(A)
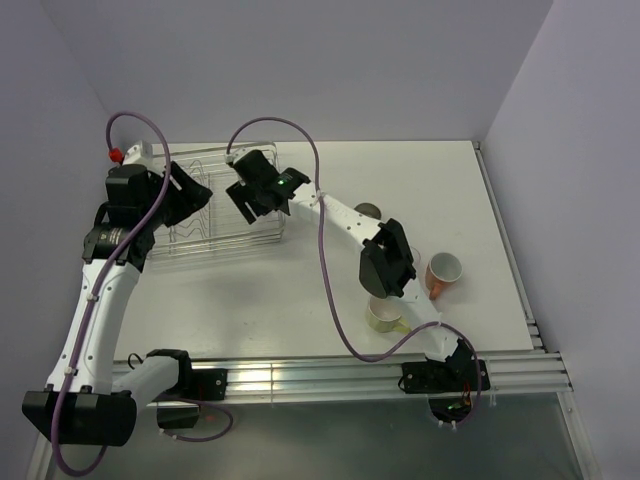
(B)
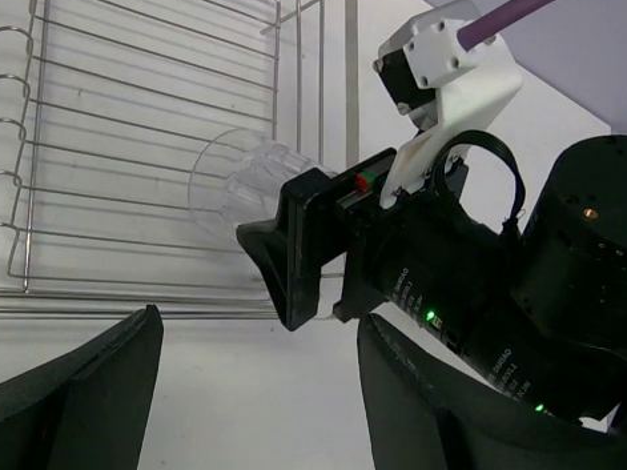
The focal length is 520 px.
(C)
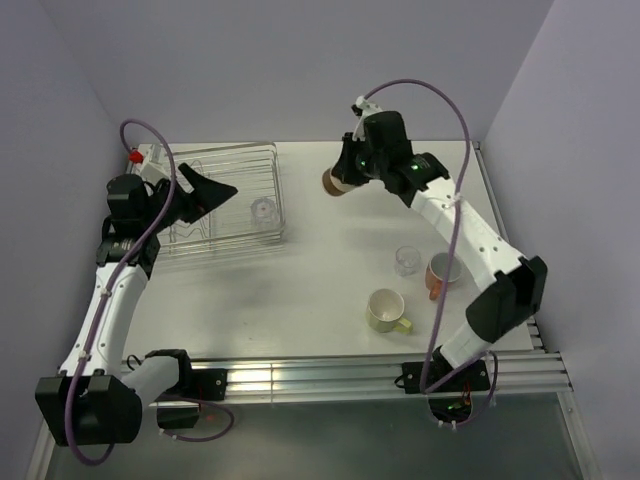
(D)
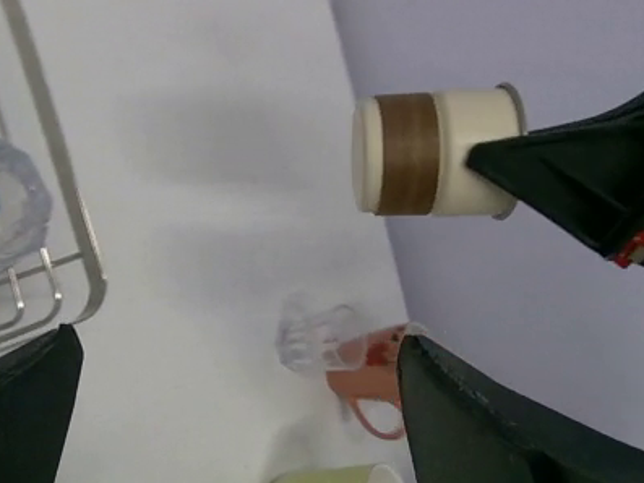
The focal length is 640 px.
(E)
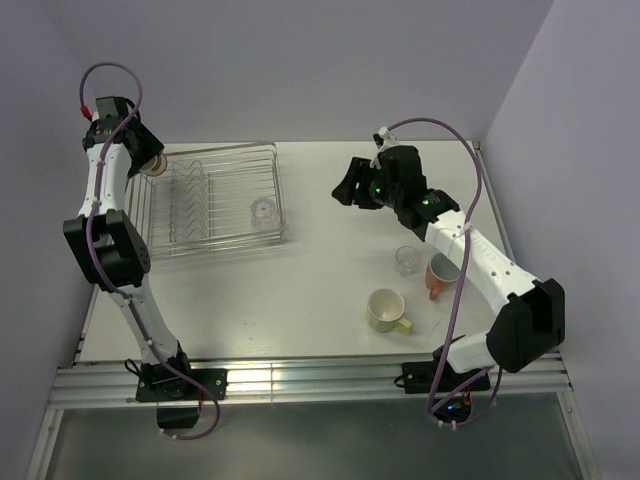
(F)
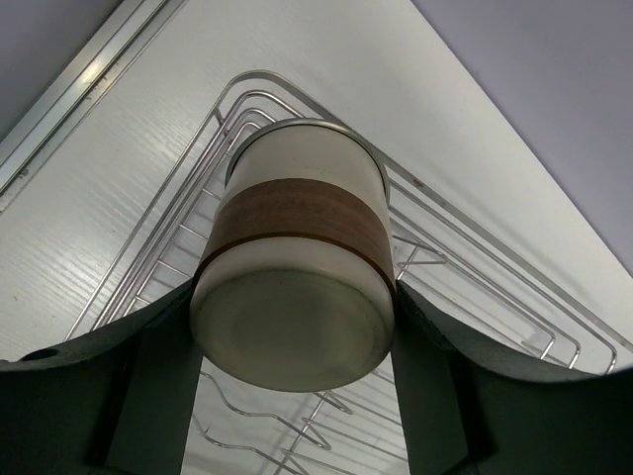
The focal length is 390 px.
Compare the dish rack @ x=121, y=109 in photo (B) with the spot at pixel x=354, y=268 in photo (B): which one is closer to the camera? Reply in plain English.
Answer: Measured from the camera, the closer of the dish rack @ x=121, y=109 in photo (B) and the spot at pixel x=354, y=268 in photo (B) is the spot at pixel x=354, y=268 in photo (B).
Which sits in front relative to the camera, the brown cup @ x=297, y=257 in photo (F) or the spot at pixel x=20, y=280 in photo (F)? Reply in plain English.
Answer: From the camera's viewpoint, the closer of the brown cup @ x=297, y=257 in photo (F) and the spot at pixel x=20, y=280 in photo (F) is the brown cup @ x=297, y=257 in photo (F).
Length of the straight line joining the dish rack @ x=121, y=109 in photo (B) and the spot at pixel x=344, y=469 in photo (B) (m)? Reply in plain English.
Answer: The real-world distance between the dish rack @ x=121, y=109 in photo (B) and the spot at pixel x=344, y=469 in photo (B) is approximately 0.383 m.
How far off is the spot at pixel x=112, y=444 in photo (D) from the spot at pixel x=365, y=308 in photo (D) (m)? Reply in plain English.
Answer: The spot at pixel x=365, y=308 in photo (D) and the spot at pixel x=112, y=444 in photo (D) sit about 0.424 m from each other.
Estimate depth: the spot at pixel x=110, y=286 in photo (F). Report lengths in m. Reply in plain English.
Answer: From where the picture was taken, the spot at pixel x=110, y=286 in photo (F) is about 0.288 m away.
